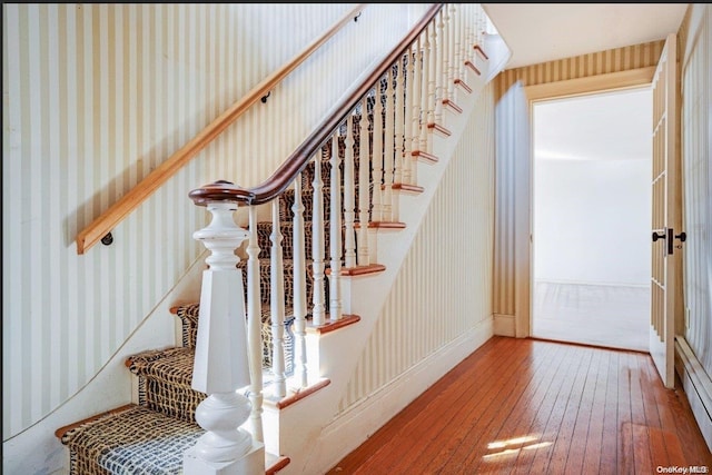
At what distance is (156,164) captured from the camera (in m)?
1.96

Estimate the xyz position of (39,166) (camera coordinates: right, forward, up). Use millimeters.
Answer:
(-1187, 1532, 267)

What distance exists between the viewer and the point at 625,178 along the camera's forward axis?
7.56 metres

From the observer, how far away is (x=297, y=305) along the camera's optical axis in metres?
1.50

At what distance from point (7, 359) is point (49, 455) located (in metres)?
0.40

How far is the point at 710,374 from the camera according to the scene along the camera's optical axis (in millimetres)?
1898

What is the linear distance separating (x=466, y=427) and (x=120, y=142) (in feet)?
6.79

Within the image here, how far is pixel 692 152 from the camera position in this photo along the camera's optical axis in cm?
230

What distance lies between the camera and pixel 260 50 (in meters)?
2.56

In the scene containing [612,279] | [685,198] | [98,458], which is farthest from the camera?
[612,279]

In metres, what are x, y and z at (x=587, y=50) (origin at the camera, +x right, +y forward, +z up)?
(1.86, 3.27, 1.50)

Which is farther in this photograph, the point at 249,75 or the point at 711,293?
the point at 249,75

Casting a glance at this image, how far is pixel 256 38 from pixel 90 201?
1.45 m

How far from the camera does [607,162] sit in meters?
7.72

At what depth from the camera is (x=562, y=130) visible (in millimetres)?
5969

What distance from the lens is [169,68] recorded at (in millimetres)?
2021

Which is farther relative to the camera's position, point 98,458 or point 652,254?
point 652,254

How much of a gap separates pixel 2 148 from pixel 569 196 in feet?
28.0

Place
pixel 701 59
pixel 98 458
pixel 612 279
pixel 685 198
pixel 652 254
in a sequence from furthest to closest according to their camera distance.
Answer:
1. pixel 612 279
2. pixel 652 254
3. pixel 685 198
4. pixel 701 59
5. pixel 98 458

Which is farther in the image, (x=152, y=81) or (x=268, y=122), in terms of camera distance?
(x=268, y=122)

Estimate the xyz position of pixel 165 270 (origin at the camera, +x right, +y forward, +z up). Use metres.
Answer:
(-0.94, 2.01, -0.16)

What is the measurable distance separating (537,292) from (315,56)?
5.43 m

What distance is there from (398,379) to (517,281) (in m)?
1.98
